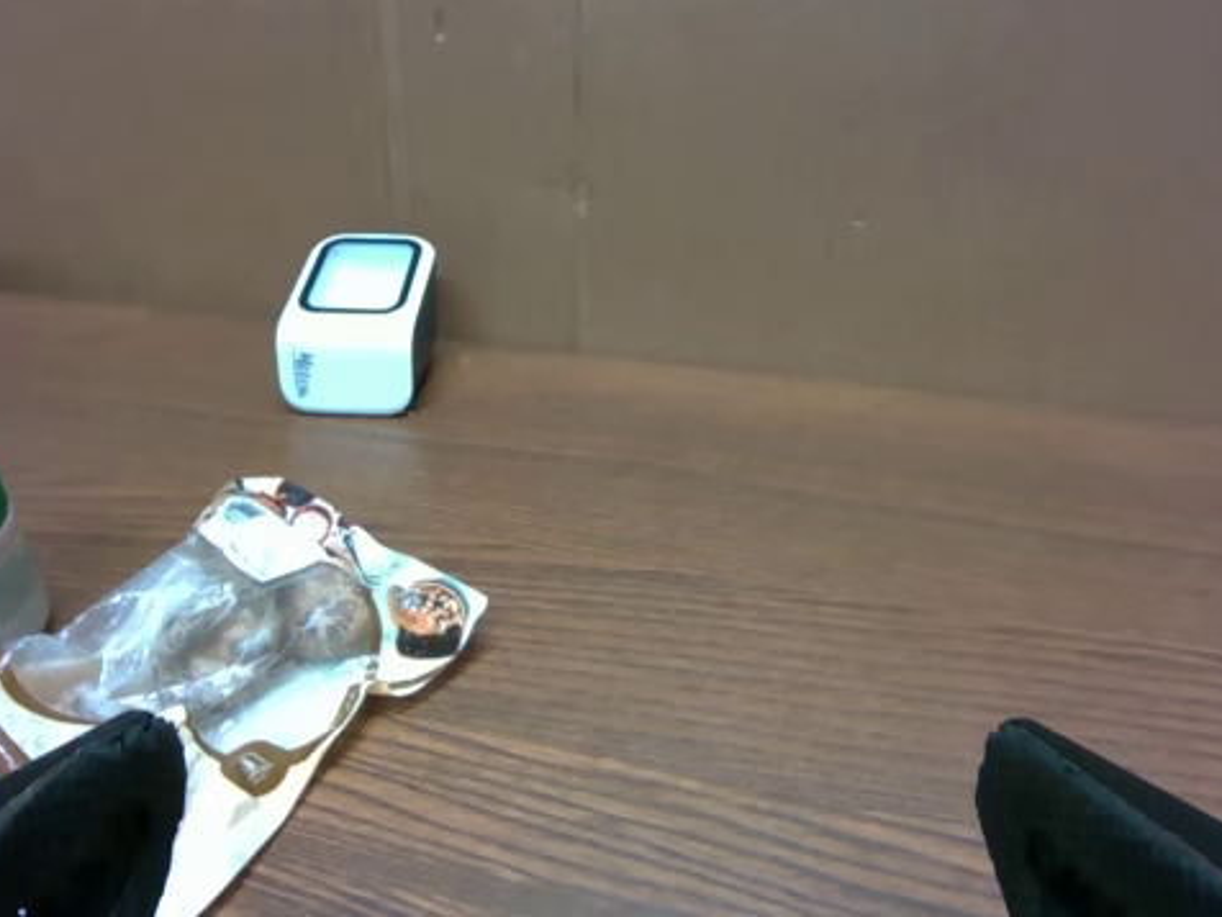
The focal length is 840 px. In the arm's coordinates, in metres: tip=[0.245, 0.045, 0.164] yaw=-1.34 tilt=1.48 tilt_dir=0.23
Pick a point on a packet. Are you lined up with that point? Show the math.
Packet: pixel (281, 620)
Where the gripper would land if it went straight down: below the image
Error right in the image ≈ -0.120 m
Error up in the image ≈ 0.184 m
Image right, in the arm's axes = (cos(yaw), sin(yaw)) = (cos(-1.34), sin(-1.34)) = (0.229, -0.973)
Image up, in the arm's axes = (-sin(yaw), cos(yaw)) = (0.973, 0.229)
Move = error right × image right + error up × image up = -0.120 × (0.229, -0.973) + 0.184 × (0.973, 0.229) = (0.152, 0.159) m
New position = tip + move = (0.245, 0.045) + (0.152, 0.159) = (0.397, 0.204) m
Length of the move = √(0.152² + 0.159²) = 0.220 m
Lined up (within 0.02 m)? 0.220 ≥ 0.02, so no
